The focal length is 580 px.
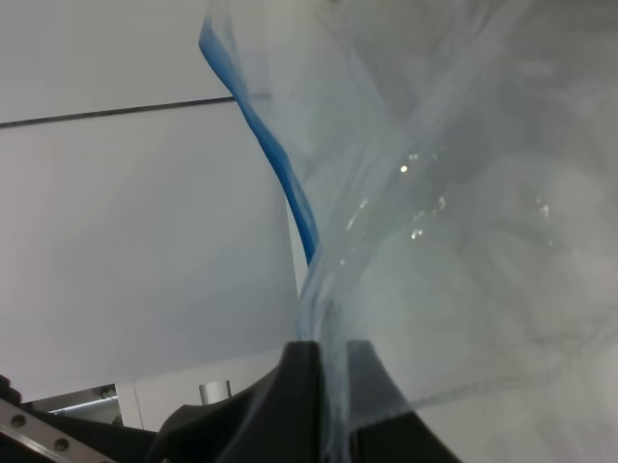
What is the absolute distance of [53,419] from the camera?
9.2 centimetres

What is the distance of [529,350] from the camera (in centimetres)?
27.2

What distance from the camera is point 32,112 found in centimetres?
44.6

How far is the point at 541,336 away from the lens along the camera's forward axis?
0.891 feet

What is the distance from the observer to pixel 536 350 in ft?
0.89

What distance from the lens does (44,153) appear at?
455mm

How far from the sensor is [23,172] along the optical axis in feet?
1.50

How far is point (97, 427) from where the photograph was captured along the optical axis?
10.5 centimetres
